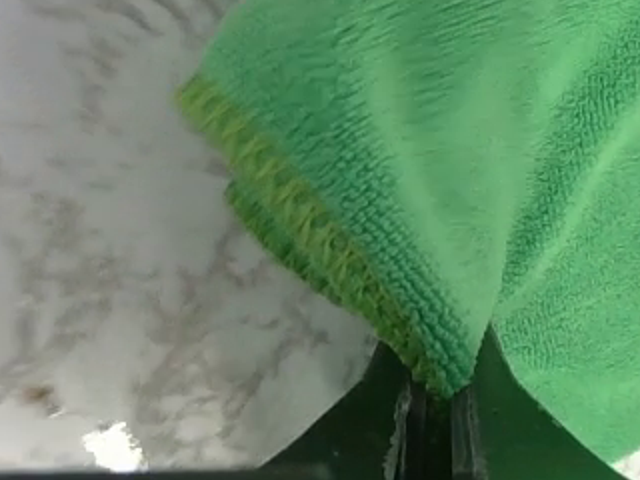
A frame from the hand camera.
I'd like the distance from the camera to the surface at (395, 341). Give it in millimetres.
Close to 116 mm.

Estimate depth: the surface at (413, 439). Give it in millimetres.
Approximately 89 mm.

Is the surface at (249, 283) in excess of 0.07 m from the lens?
yep

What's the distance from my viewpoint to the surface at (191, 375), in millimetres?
Roughly 161 mm from the viewpoint.

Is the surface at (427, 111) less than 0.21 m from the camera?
yep

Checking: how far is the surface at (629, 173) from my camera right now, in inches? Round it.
Maybe 6 in.

